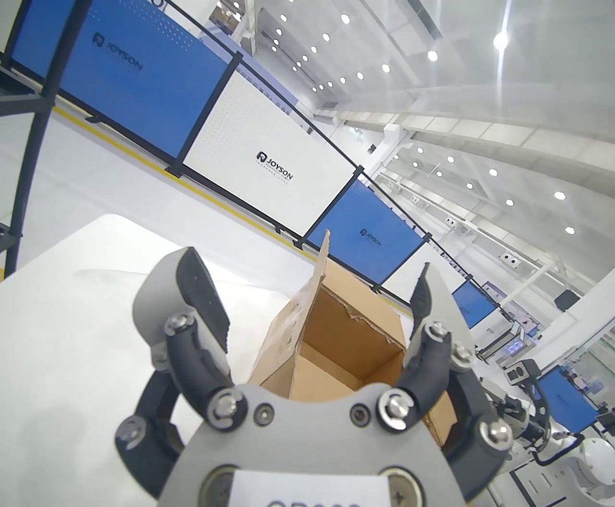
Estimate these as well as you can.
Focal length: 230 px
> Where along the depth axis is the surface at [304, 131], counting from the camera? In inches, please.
Approx. 86.1 inches.
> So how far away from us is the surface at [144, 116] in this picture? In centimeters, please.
Approx. 187.1 centimeters.
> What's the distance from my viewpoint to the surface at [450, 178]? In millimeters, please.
Approx. 9415 millimeters.
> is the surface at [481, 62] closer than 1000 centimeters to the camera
Yep.
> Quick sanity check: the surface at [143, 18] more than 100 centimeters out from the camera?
Yep.
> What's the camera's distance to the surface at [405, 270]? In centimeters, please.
Approx. 339.5 centimeters.
